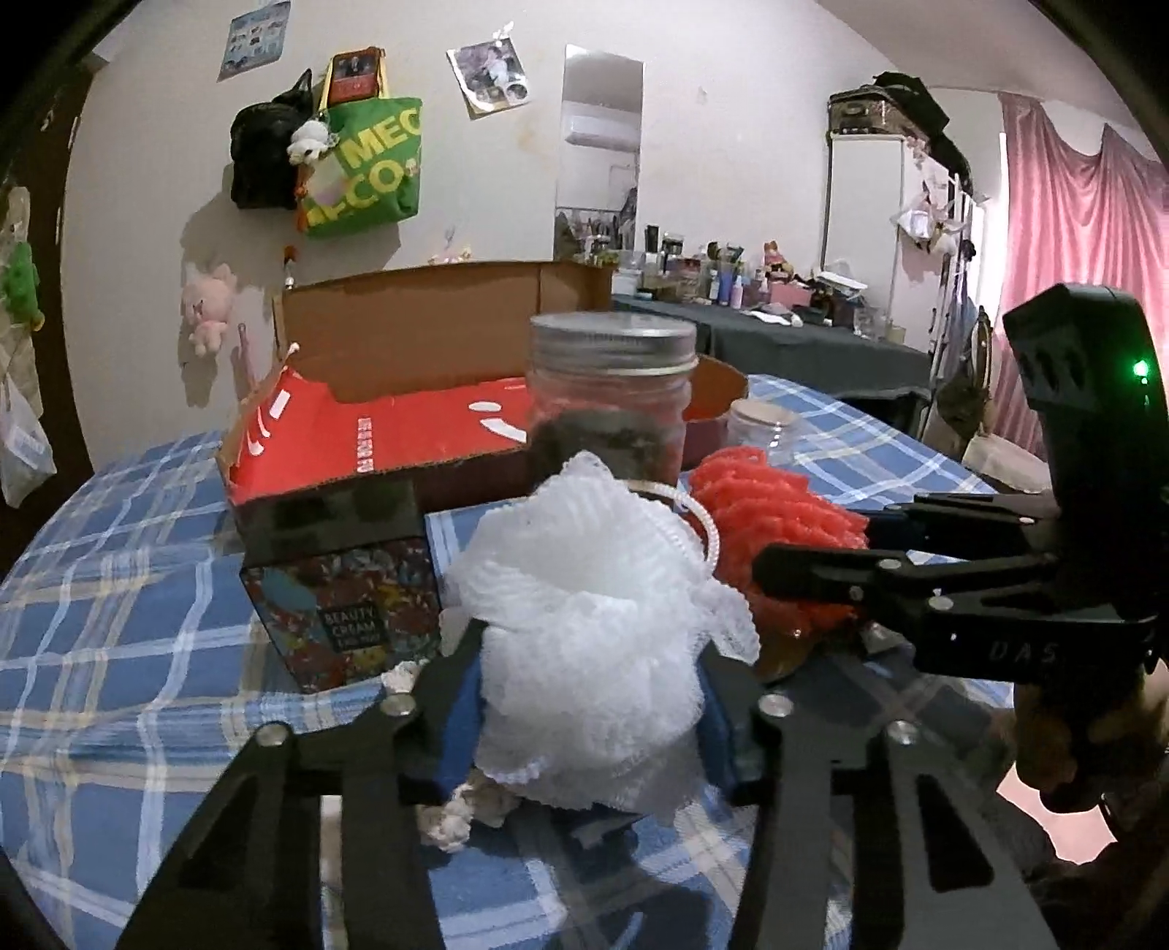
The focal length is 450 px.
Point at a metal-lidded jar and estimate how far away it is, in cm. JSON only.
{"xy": [606, 377], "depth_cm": 12.4}
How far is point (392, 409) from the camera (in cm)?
41.1
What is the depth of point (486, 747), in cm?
9.1
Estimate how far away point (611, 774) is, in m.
0.083
